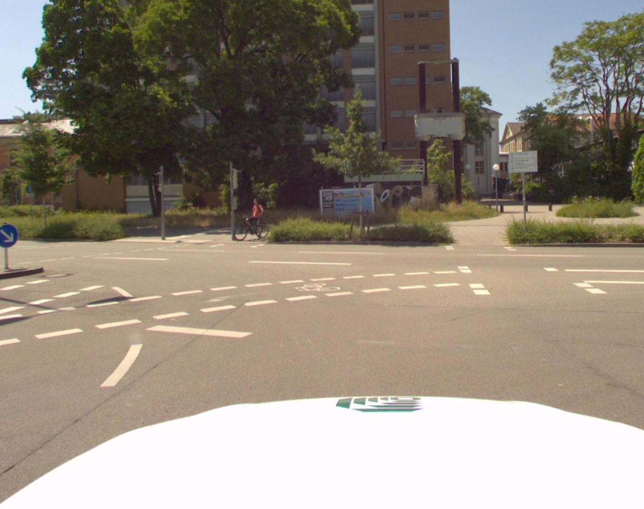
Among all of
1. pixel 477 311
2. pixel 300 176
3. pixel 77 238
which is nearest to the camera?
pixel 477 311

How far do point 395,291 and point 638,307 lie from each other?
3.89 m

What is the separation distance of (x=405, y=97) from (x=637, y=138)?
24.1 m

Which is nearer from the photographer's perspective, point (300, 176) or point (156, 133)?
point (156, 133)

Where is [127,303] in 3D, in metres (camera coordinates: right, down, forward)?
(-3.19, 0.76, 9.10)

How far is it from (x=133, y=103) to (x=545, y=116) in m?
42.8

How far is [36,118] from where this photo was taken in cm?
2890

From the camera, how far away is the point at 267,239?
22.9 meters

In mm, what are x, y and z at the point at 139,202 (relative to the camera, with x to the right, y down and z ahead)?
(-16712, -4990, 49813)

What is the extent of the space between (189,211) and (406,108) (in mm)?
28455

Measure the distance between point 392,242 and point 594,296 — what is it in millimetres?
11814

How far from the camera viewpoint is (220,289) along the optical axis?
10.2 meters

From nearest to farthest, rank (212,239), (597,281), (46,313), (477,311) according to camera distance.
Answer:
(477,311) → (46,313) → (597,281) → (212,239)

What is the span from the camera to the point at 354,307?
7955 millimetres

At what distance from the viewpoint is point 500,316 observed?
6.99 metres

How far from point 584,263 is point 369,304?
7.45 metres

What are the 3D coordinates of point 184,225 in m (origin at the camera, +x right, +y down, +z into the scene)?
(-8.42, -1.90, 33.23)

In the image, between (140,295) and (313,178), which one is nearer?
(140,295)

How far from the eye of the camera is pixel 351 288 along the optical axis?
9654mm

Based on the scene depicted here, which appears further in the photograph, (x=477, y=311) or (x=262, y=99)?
(x=262, y=99)

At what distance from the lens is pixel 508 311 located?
7.21 metres

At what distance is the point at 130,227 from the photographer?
34.6 metres

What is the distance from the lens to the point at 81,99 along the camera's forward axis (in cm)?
3161
